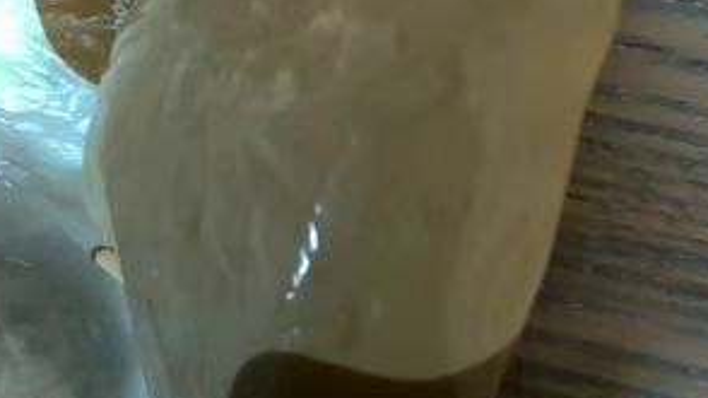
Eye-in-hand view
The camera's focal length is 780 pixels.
The surface at 213,237 is how far from the camera?
=> 2.8 in
How long would a straight line from the surface at 350,186 to the surface at 295,256 be?
=> 0.3 in
I need the actual distance from the surface at 420,153 to the surface at 18,203, not the on-screen one.
=> 2.6 in
Tell me if the surface at 172,285 is nearer to the camera than 6.3 in.
=> yes
Which object has the greater depth, the surface at 295,256 or the surface at 18,203?
=> the surface at 18,203
Which is closer to where the photo was taken from, the surface at 350,186 or the surface at 25,107?
=> the surface at 350,186
